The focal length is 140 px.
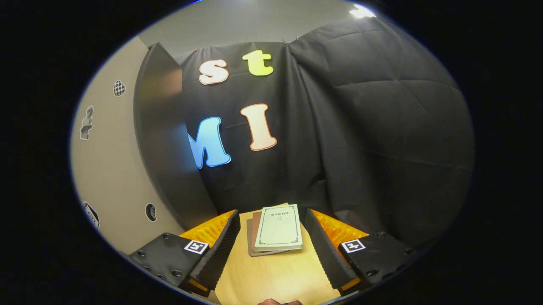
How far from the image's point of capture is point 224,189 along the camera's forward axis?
2.594ft

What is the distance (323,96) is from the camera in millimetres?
648

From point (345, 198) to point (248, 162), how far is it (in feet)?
2.018

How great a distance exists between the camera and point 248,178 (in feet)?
2.699

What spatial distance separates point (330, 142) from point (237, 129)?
1.745ft

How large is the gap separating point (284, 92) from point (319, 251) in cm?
91.6

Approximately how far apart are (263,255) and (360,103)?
2.759ft

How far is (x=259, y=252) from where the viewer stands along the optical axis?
0.408 metres

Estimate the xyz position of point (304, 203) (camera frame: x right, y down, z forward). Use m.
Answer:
(0.222, 0.374, 0.873)

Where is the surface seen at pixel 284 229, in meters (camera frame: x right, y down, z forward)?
(0.046, 0.319, 0.446)

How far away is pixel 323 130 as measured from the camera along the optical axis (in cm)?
68.1

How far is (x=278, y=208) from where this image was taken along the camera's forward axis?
58.5 centimetres

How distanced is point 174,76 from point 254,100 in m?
0.521

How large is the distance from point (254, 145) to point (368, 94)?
2.267ft

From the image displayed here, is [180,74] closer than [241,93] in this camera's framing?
Yes

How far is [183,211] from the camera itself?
299 mm

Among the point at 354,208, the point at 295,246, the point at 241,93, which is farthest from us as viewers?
the point at 241,93

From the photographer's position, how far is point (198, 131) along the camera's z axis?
26.63 inches

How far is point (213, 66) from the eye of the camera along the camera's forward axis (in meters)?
0.636

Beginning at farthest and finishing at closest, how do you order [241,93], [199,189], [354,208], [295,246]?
[241,93] → [354,208] → [199,189] → [295,246]

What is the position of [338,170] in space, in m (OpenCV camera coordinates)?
(0.354, 0.090, 0.664)

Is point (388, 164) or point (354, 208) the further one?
point (354, 208)

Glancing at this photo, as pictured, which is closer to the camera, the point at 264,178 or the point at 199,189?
the point at 199,189
